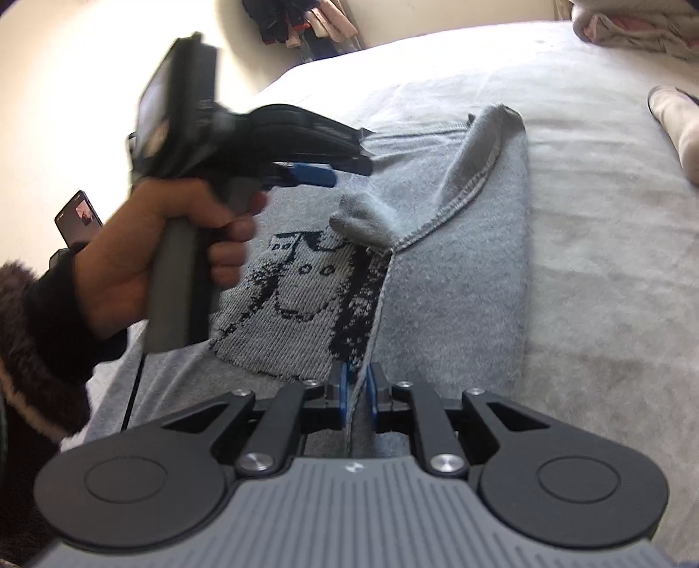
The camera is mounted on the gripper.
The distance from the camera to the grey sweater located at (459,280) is 7.4 inches.
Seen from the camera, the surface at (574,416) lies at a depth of 4.5 inches.
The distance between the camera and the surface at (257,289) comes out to 10.6 inches.
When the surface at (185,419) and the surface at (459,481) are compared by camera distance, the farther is the surface at (185,419).
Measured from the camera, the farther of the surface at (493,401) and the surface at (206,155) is the surface at (206,155).
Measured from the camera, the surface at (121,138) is 50.9 inches away.
